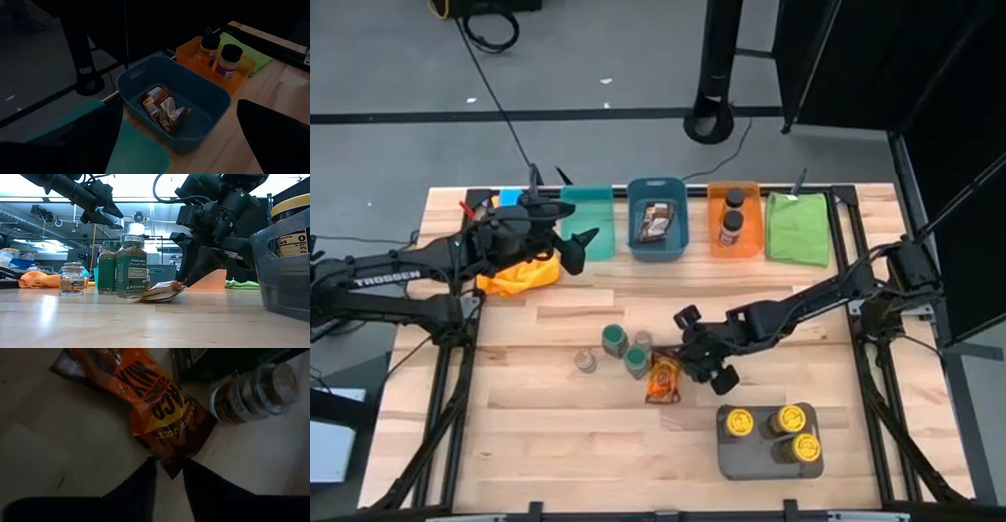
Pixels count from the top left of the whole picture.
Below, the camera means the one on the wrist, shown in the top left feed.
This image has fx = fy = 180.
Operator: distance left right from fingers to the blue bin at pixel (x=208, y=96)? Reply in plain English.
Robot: I'd say 8.0 centimetres right.
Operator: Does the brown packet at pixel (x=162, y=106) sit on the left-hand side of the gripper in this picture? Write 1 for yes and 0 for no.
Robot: 1
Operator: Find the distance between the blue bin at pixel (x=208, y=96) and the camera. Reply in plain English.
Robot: Maybe 37.6 centimetres.
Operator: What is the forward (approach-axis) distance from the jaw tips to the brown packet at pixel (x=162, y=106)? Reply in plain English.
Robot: I'd say 22.8 centimetres.
